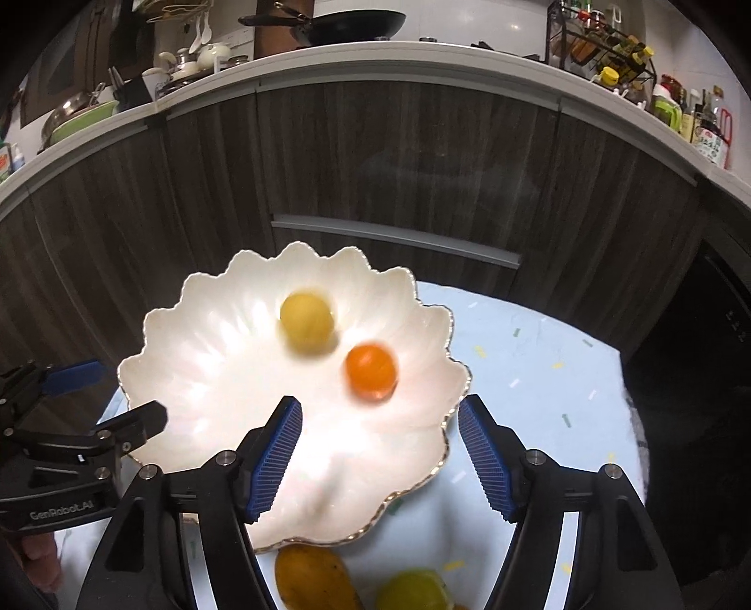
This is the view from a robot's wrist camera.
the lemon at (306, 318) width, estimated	1.9 inches.
